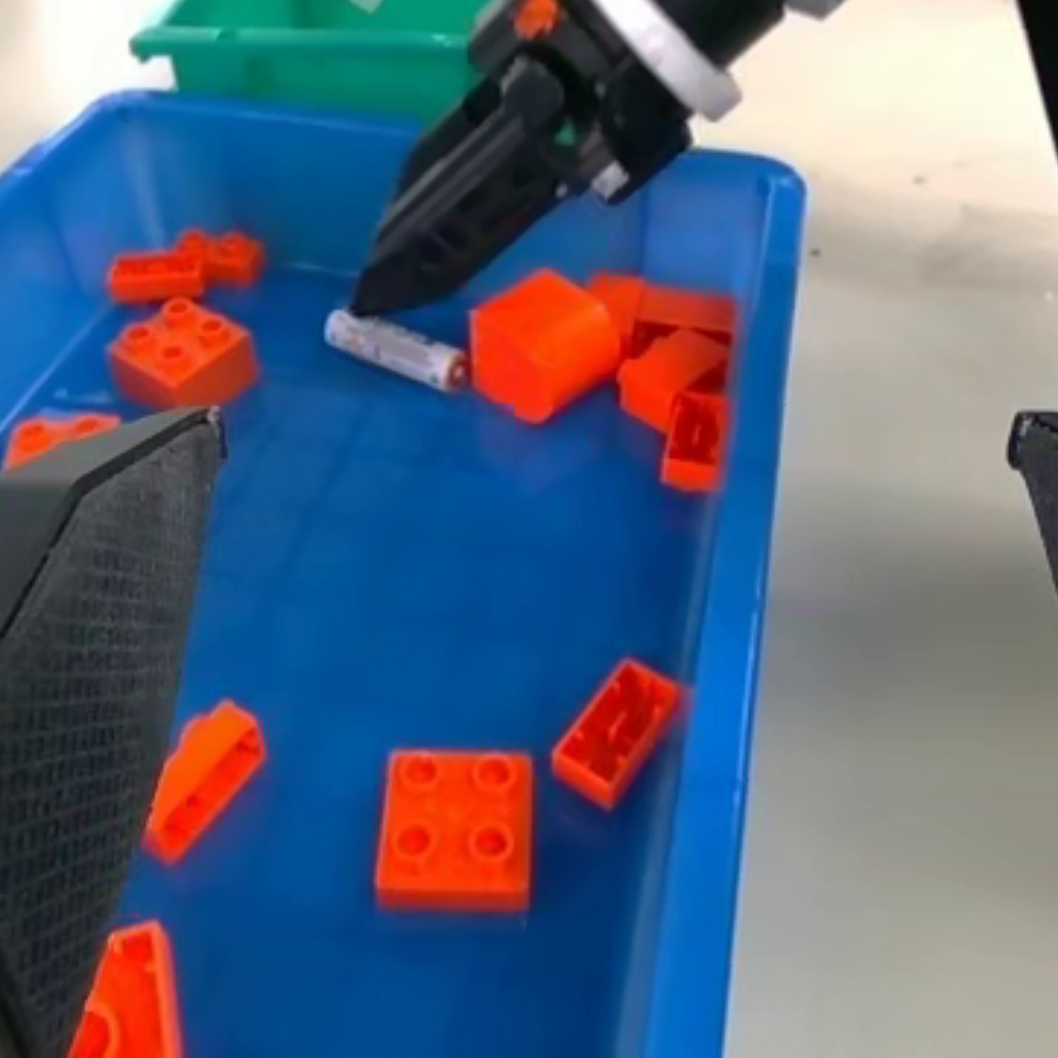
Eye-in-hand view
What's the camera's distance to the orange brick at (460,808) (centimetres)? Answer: 22.5 cm.
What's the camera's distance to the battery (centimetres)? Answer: 33.9 cm.
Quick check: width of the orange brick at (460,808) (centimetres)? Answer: 2.9 cm.
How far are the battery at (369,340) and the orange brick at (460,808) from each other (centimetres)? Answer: 15.2 cm.
